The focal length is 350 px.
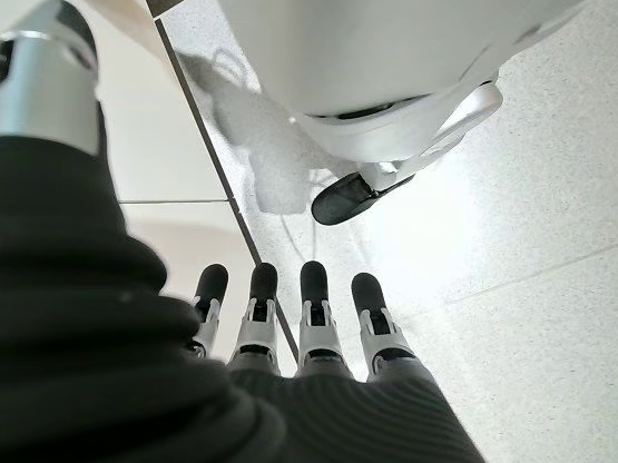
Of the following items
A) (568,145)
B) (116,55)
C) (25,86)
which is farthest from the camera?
(568,145)

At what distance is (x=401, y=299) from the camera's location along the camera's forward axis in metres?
0.61

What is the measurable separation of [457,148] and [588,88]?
0.642 feet

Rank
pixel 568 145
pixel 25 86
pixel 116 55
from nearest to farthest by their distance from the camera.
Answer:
1. pixel 25 86
2. pixel 116 55
3. pixel 568 145

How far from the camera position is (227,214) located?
517mm

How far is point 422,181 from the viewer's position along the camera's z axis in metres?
0.59

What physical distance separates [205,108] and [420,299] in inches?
19.81

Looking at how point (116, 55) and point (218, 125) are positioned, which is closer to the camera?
point (116, 55)

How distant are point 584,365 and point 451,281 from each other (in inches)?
8.42

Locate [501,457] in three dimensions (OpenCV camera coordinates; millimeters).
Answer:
(293, 346, 612)

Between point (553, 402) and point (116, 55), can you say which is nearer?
point (116, 55)

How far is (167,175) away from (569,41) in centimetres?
61.7

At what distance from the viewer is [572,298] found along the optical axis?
1.920ft

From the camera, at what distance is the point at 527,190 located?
0.58 m

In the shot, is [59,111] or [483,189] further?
[483,189]

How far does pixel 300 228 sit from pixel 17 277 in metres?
0.57

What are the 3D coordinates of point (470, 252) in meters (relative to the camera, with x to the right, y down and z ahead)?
(0.255, 0.030, 0.596)

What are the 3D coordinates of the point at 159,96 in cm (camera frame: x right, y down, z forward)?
(-20.2, -18.4, 45.1)

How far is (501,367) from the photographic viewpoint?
0.60 metres

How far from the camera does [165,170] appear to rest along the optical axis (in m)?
0.40

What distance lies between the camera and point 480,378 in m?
0.61

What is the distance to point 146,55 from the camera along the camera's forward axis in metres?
0.46

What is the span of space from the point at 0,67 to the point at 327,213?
54.5 cm
